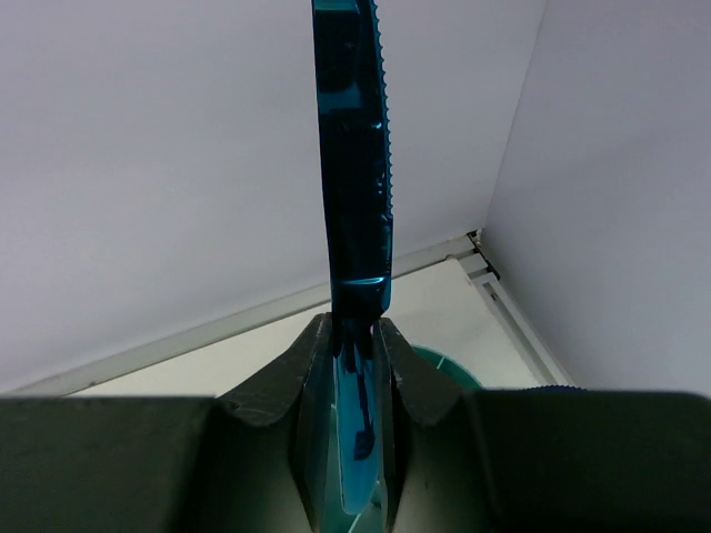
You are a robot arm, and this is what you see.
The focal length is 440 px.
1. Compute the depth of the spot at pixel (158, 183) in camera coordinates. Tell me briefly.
Roughly 12.6 inches from the viewpoint.
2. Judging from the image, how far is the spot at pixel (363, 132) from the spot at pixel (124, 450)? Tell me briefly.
Straight line: 3.9 inches.
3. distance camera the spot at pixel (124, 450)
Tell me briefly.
1.3 inches from the camera.
